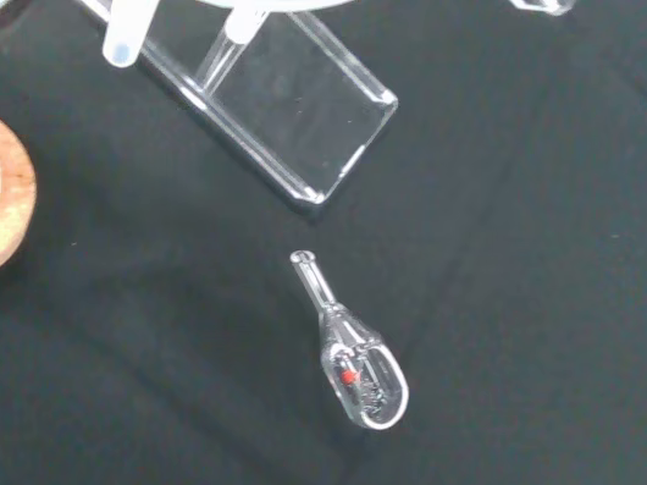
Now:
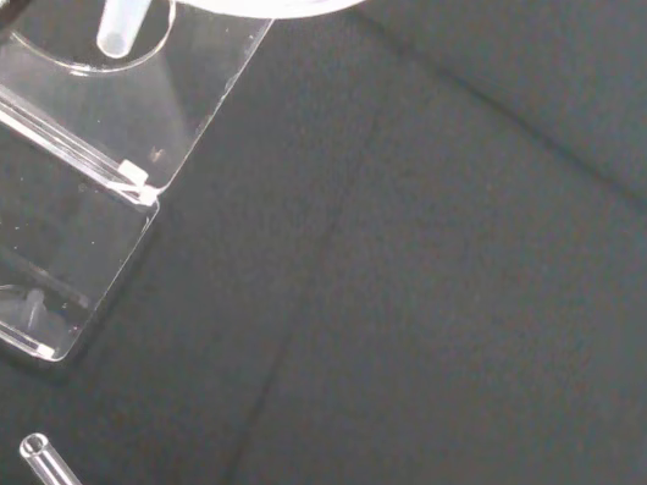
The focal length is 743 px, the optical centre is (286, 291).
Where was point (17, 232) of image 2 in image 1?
[298, 102]
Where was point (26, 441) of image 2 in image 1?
[295, 254]
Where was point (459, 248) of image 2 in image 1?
[606, 197]
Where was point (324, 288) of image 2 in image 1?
[504, 201]
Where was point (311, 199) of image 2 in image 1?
[502, 131]
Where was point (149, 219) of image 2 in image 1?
[387, 113]
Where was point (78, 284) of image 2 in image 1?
[335, 151]
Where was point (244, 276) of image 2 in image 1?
[448, 177]
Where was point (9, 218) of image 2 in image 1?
[293, 90]
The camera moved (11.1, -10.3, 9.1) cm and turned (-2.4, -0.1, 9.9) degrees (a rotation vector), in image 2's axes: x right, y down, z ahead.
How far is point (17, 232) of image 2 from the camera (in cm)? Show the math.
Match in image 1: (298, 102)
Lens distortion: small
Corrected for the turn = (298, 102) rotated by (2.4, 0.1, -9.9) degrees = (264, 69)
Disparity in x = 264 − 17 = 247 px
Pixels from centre = 264 − 286 = -22 px
Depth = (focal length × move right − pixels from centre × move ahead) / disparity = (743 × 11.1 − (-22) × 9.1) / 247 = (8247.3 − (-200.2)) / 247 = 8447.5 / 247 = 34.2 cm
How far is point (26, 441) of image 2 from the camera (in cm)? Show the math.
Match in image 1: (295, 254)
Lens distortion: small
Corrected for the turn = (295, 254) rotated by (2.4, 0.1, -9.9) degrees = (287, 222)
Disparity in x = 287 − 26 = 261 px
Pixels from centre = 287 − 286 = 1 px
Depth = (focal length × move right − pixels from centre × move ahead) / disparity = (743 × 11.1 − 1 × 9.1) / 261 = (8247.3 − 9.1) / 261 = 8238.2 / 261 = 31.6 cm
